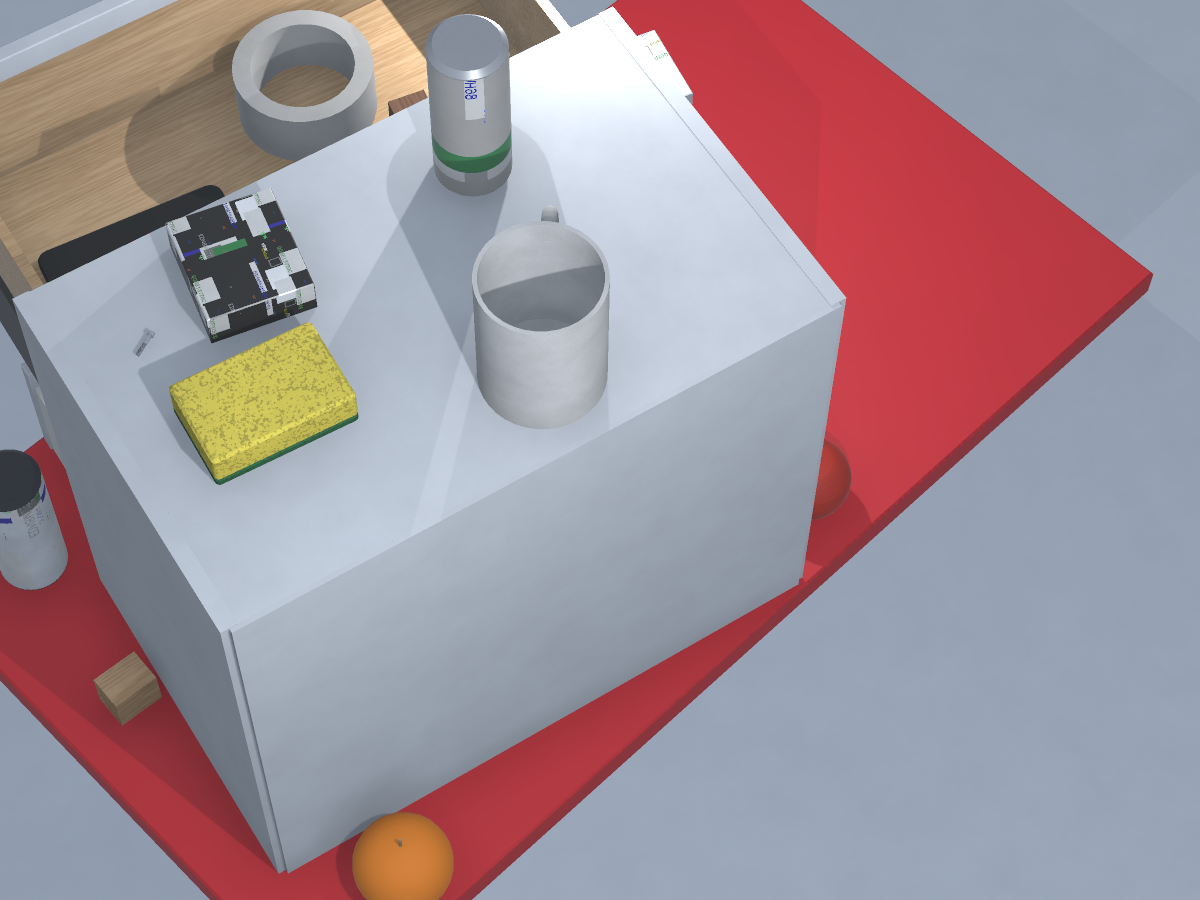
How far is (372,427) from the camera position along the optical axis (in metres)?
1.77

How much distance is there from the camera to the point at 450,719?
1.99 meters

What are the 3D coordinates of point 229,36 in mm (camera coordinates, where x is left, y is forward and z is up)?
(273, 2040, 304)

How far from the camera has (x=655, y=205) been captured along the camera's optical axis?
186.0cm

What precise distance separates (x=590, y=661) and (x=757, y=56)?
2.108 ft

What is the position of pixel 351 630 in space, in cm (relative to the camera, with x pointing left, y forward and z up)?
(16.0, 178.5, -11.6)

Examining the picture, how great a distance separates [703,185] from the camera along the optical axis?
1.87 meters

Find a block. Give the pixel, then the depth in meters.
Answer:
(127, 688), 2.074 meters

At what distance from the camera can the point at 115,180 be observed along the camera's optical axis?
79.48 inches

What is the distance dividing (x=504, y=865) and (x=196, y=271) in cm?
53.6

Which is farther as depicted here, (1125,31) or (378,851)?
(1125,31)

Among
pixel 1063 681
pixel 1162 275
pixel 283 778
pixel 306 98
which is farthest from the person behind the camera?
pixel 1162 275

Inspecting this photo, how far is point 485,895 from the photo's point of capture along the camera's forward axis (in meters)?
2.83

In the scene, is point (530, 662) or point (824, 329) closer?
point (824, 329)

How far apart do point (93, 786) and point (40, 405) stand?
2.764 feet

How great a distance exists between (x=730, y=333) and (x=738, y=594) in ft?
1.16

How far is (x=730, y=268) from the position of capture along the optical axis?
1.83 meters

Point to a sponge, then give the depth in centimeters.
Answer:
[264, 403], 174.4 centimeters

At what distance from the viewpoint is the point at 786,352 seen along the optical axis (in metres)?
1.83
